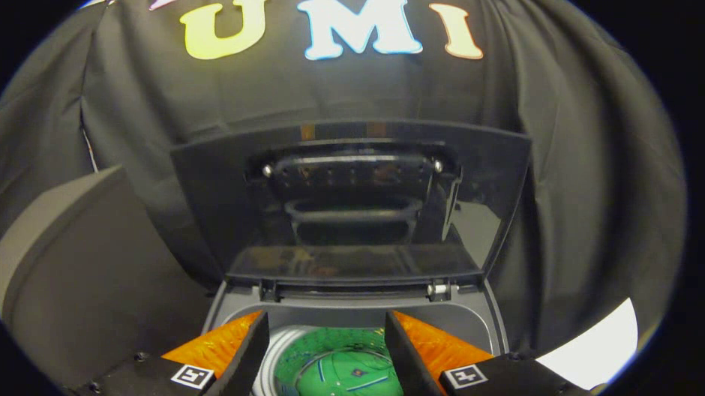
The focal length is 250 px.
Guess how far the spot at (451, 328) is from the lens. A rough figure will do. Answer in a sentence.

Measured from the camera, the spot at (451, 328) is 11 inches away.

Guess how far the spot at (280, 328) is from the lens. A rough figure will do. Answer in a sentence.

Measured from the camera, the spot at (280, 328) is 11 inches away.

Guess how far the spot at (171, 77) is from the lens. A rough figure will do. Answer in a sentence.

Measured from the camera, the spot at (171, 77) is 22 inches away.

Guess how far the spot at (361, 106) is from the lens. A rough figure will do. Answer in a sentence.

Measured from the camera, the spot at (361, 106) is 29 inches away.

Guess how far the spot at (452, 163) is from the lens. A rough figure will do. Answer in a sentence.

Measured from the camera, the spot at (452, 163) is 8 inches away.

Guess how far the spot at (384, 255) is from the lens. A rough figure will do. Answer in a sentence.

Measured from the camera, the spot at (384, 255) is 11 inches away.

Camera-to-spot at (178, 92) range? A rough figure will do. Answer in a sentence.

Seen from the camera, the spot at (178, 92) lies at a depth of 23 inches.

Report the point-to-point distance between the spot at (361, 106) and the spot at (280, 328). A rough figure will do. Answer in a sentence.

The vector from the spot at (361, 106) to the spot at (280, 328) has a length of 28 inches.

